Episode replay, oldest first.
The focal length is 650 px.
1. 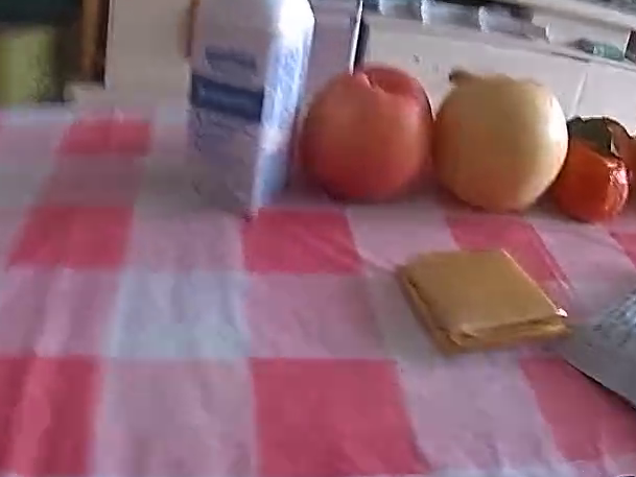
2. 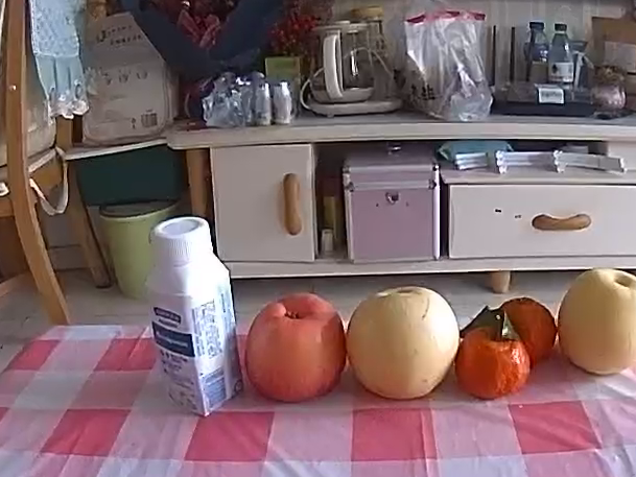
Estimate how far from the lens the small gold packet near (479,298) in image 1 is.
27.0 centimetres
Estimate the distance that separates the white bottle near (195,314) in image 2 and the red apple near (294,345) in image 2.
7.1 centimetres
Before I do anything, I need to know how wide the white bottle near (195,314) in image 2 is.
5.7 centimetres
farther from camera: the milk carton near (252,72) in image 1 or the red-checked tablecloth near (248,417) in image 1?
the milk carton
